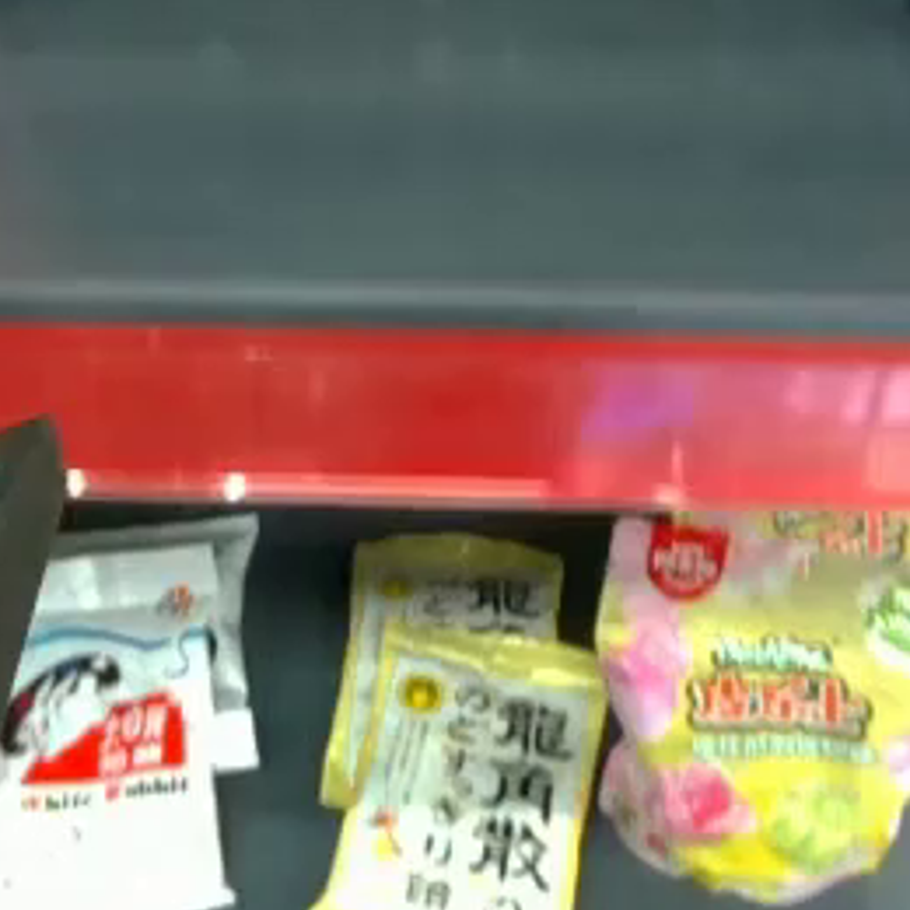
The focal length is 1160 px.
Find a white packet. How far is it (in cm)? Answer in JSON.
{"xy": [99, 841], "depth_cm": 59.9}
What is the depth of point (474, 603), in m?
0.707
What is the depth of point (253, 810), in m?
0.634
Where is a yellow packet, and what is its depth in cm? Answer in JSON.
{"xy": [463, 824], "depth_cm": 60.3}
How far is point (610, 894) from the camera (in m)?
0.600
